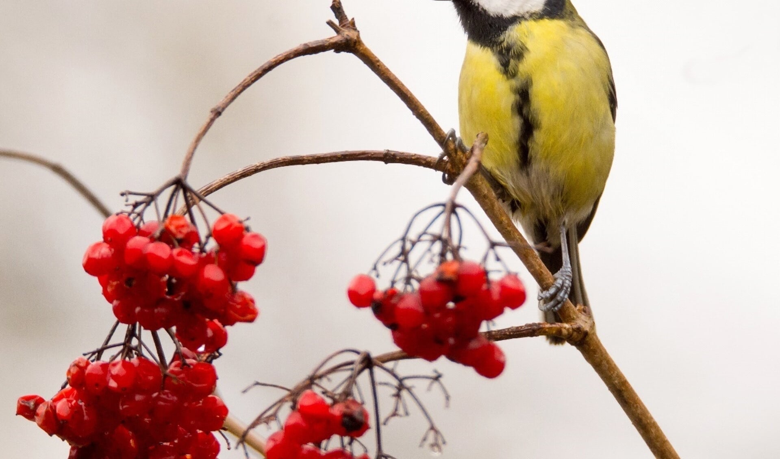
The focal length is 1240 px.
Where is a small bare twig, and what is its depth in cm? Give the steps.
Position in the image: (462, 181)
Edge pixels: (442, 236), (483, 133)
Apparent size = sqrt((483 - 442)^2 + (236 - 133)^2) = 111 px
Real size ≈ 3.6 cm
Depth = focal length * real size / apparent size = 1240 * 3.6 / 111 = 40.2 cm
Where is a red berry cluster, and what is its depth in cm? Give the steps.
Position in the image: (178, 276)
Edge pixels: (84, 259), (251, 296)
Apparent size = sqrt((251 - 84)^2 + (296 - 259)^2) = 171 px
Real size ≈ 5.7 cm
Depth = focal length * real size / apparent size = 1240 * 5.7 / 171 = 41.3 cm
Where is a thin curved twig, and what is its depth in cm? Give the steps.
Position in the image: (326, 159)
Edge pixels: (179, 211), (443, 162)
Apparent size = sqrt((443 - 179)^2 + (211 - 162)^2) = 269 px
Real size ≈ 10.0 cm
Depth = focal length * real size / apparent size = 1240 * 10.0 / 269 = 46.1 cm
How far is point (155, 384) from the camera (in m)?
0.433
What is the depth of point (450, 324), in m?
0.400
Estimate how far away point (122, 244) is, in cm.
41.8
